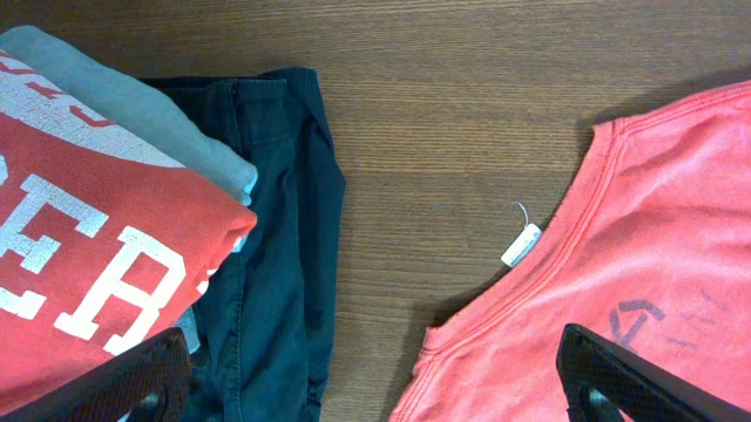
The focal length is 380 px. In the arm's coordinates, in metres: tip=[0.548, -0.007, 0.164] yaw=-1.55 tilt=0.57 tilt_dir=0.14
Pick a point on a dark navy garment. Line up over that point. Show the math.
Dark navy garment: at (276, 235)
Where the gripper would land: (395, 289)
Error right in the image: about -0.071 m
Error up in the image: about 0.034 m
Image right, in the arm's axes = (cos(yaw), sin(yaw)) = (cos(-1.55), sin(-1.55)) = (0.021, -1.000)
Image up, in the arm's axes = (-sin(yaw), cos(yaw)) = (1.000, 0.021)
Move = error right * image right + error up * image up = -0.071 * (0.021, -1.000) + 0.034 * (1.000, 0.021) = (0.033, 0.072) m
New position = tip + move = (0.548, -0.007) + (0.033, 0.072) = (0.581, 0.065) m
Distance to move = sqrt(0.033^2 + 0.072^2) = 0.079 m
Lined up before moving (within 0.02 m)? 0.079 >= 0.02, so no
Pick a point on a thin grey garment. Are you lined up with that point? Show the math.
Thin grey garment: at (129, 106)
Where the gripper would land: (395, 289)
Error right in the image: about -0.138 m
Error up in the image: about 0.100 m
Image right, in the arm's axes = (cos(yaw), sin(yaw)) = (cos(-1.55), sin(-1.55)) = (0.021, -1.000)
Image up, in the arm's axes = (-sin(yaw), cos(yaw)) = (1.000, 0.021)
Move = error right * image right + error up * image up = -0.138 * (0.021, -1.000) + 0.100 * (1.000, 0.021) = (0.097, 0.140) m
New position = tip + move = (0.548, -0.007) + (0.097, 0.140) = (0.645, 0.133) m
Distance to move = sqrt(0.097^2 + 0.140^2) = 0.170 m
Lined up (within 0.02 m)? 0.170 >= 0.02, so no
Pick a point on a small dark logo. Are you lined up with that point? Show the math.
Small dark logo: at (634, 319)
Where the gripper would land: (395, 289)
Error right in the image: about 0.154 m
Error up in the image: about -0.018 m
Image right, in the arm's axes = (cos(yaw), sin(yaw)) = (cos(-1.55), sin(-1.55)) = (0.021, -1.000)
Image up, in the arm's axes = (-sin(yaw), cos(yaw)) = (1.000, 0.021)
Move = error right * image right + error up * image up = 0.154 * (0.021, -1.000) + (-0.018) * (1.000, 0.021) = (-0.015, -0.154) m
New position = tip + move = (0.548, -0.007) + (-0.015, -0.154) = (0.533, -0.161) m
Distance to move = sqrt((-0.015)^2 + (-0.154)^2) = 0.155 m
Lined up (within 0.02 m)? 0.155 >= 0.02, so no
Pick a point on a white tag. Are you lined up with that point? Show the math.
White tag: at (521, 244)
Where the gripper would land: (395, 289)
Error right in the image: about 0.085 m
Error up in the image: about 0.030 m
Image right, in the arm's axes = (cos(yaw), sin(yaw)) = (cos(-1.55), sin(-1.55)) = (0.021, -1.000)
Image up, in the arm's axes = (-sin(yaw), cos(yaw)) = (1.000, 0.021)
Move = error right * image right + error up * image up = 0.085 * (0.021, -1.000) + 0.030 * (1.000, 0.021) = (0.032, -0.084) m
New position = tip + move = (0.548, -0.007) + (0.032, -0.084) = (0.580, -0.091) m
Distance to move = sqrt(0.032^2 + (-0.084)^2) = 0.090 m
Lined up (within 0.02 m)? 0.090 >= 0.02, so no
